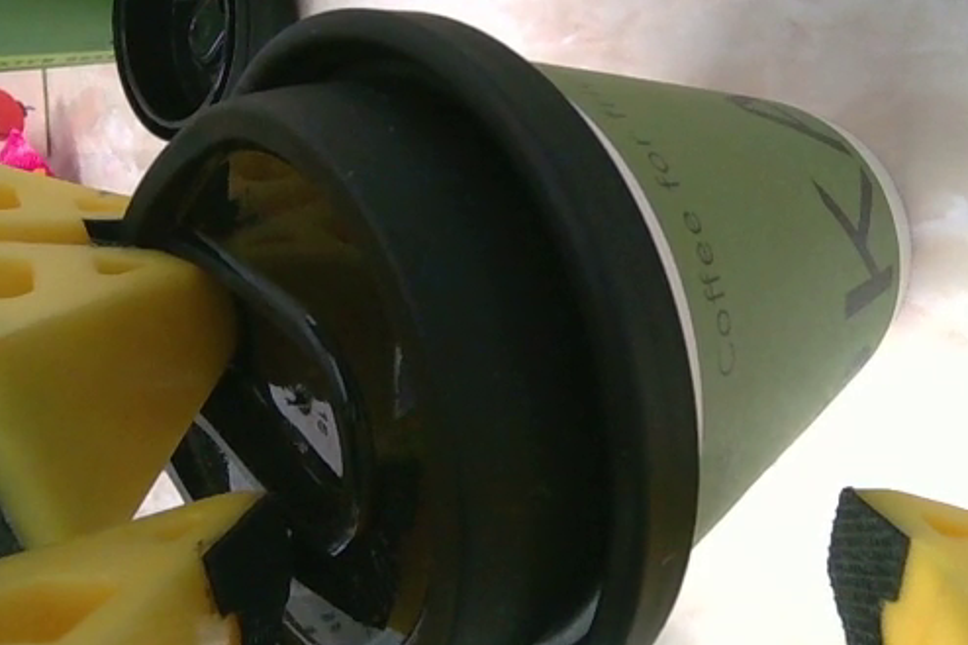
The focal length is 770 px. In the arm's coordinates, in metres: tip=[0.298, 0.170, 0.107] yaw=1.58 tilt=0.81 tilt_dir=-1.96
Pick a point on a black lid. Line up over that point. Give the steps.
Black lid: at (200, 0)
Spot straight below the gripper: (562, 527)
Gap right in the image ≈ -0.269 m
Gap up in the image ≈ 0.092 m
Image right, in the arm's axes = (cos(yaw), sin(yaw)) = (cos(1.58), sin(1.58)) = (-0.009, 1.000)
Image up, in the arm's axes = (-sin(yaw), cos(yaw)) = (-1.000, -0.009)
Move = gap right * image right + gap up * image up = -0.269 * (-0.009, 1.000) + 0.092 * (-1.000, -0.009) = (-0.090, -0.270) m
New position = tip + move = (0.298, 0.170) + (-0.090, -0.270) = (0.208, -0.100) m
Distance to move = sqrt((-0.090)^2 + (-0.270)^2) = 0.285 m
Lined up before the move (within 0.02 m)? 0.285 >= 0.02, so no
